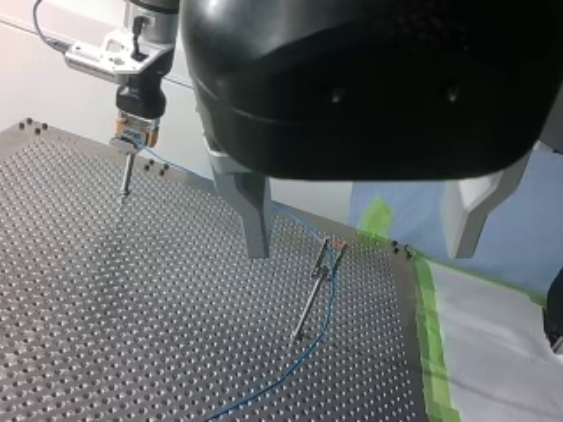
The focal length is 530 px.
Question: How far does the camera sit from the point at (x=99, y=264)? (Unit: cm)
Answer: Its depth is about 77.3 centimetres.

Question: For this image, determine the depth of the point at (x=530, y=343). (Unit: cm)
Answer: Looks like 97.9 centimetres.

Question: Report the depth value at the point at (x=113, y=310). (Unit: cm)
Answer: The point at (x=113, y=310) sits about 70.2 centimetres away.

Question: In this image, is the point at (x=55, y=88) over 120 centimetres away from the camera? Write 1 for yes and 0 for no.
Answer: 1

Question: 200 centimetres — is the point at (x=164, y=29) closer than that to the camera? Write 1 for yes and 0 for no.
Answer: 1

